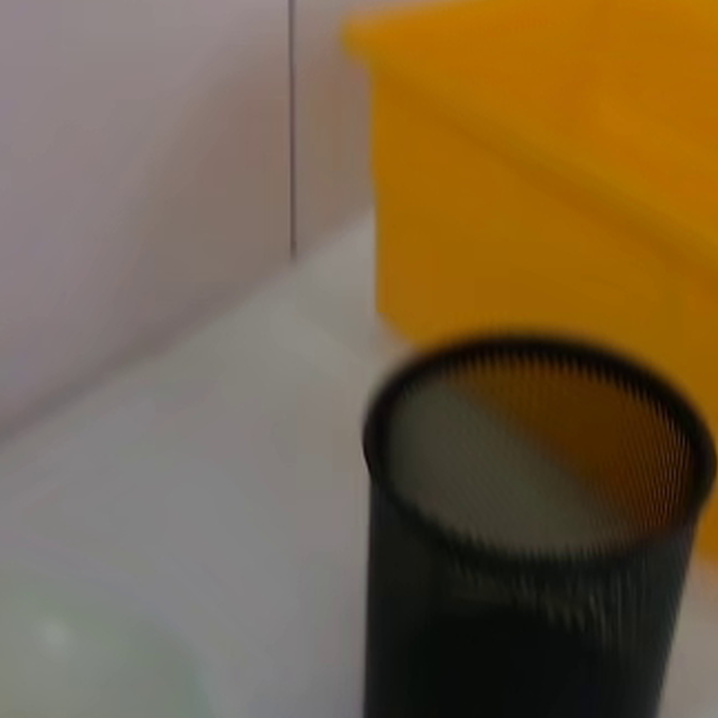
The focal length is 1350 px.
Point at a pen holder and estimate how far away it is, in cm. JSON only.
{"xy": [532, 592], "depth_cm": 29.4}
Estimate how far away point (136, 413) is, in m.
0.466
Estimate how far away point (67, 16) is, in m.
0.409
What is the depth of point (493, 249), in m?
0.442
